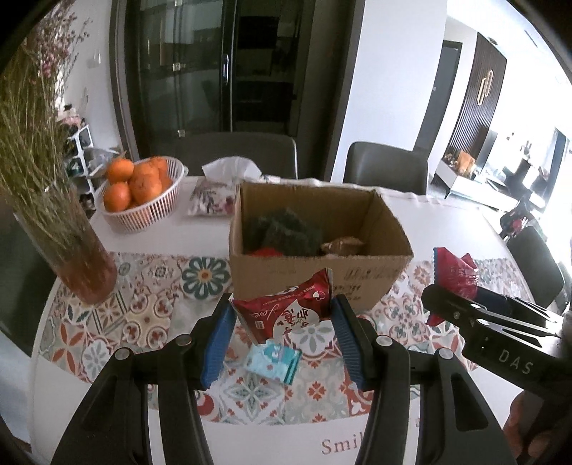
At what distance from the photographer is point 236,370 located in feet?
0.91

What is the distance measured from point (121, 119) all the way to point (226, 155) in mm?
1241

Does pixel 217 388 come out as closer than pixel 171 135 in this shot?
Yes

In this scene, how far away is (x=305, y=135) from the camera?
152.3 centimetres

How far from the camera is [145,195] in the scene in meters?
0.39

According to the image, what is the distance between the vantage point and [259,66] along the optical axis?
1148 millimetres

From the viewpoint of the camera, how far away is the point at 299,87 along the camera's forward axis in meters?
1.25

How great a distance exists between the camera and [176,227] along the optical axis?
45.8 centimetres

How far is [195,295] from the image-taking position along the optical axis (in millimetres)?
356

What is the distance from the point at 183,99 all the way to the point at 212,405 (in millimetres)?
1607

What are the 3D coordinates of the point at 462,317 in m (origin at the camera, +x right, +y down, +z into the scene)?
(0.106, 0.044, 0.093)

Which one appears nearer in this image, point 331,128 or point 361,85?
point 361,85

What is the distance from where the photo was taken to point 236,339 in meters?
0.31

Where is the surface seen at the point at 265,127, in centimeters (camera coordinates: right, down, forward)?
(-13.5, -88.4, 152.0)

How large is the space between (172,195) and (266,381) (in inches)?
16.95

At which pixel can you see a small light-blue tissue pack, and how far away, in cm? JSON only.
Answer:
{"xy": [273, 361], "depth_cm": 26.9}

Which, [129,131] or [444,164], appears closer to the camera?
[129,131]

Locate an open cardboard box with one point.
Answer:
[313,268]

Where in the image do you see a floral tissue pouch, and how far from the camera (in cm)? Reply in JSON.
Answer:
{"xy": [214, 197], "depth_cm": 46.0}

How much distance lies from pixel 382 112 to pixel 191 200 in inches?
52.73
